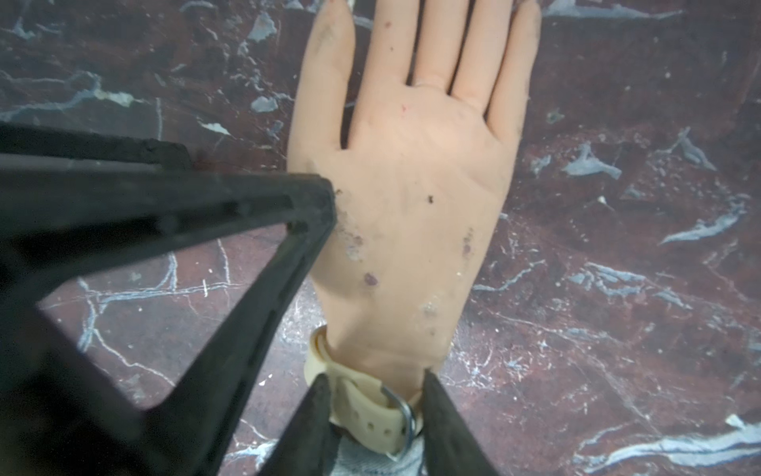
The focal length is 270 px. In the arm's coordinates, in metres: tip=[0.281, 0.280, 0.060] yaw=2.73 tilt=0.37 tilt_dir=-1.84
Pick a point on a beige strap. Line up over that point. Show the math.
Beige strap: at (366, 412)
Where the gripper would land: (376, 386)
Gap right in the image ≈ -0.003 m
Gap up in the image ≈ -0.003 m
Image right, in the arm's axes = (cos(yaw), sin(yaw)) = (cos(2.73), sin(2.73)) = (-0.916, 0.400)
Image up, in the arm's axes = (-sin(yaw), cos(yaw)) = (-0.400, -0.916)
Move = gap right * image right + gap up * image up = -0.003 * (-0.916, 0.400) + (-0.003) * (-0.400, -0.916) = (0.004, 0.002) m
Target = tip + move = (0.281, 0.280) + (0.004, 0.002) = (0.285, 0.282) m
Distance to move = sqrt(0.004^2 + 0.002^2) = 0.004 m
Lined up before the move (within 0.02 m)? 0.004 < 0.02, so yes
